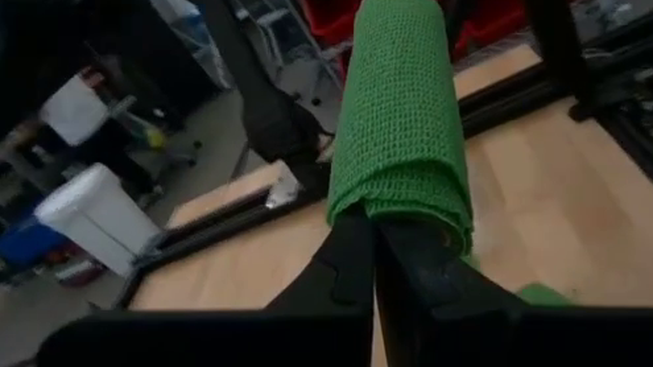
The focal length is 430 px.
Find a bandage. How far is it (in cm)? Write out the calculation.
Location: (401, 107)
Edges: (339, 118), (461, 128)
Apparent size = √((461 − 339)² + (128 − 118)²) = 122 px
Physical size ≈ 3.4 cm
Distance from the camera = focal length × physical size ÷ apparent size = 430 × 3.4 ÷ 122 = 12.0 cm
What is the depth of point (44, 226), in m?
2.64
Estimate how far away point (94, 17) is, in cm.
24.3
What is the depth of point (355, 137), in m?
0.11
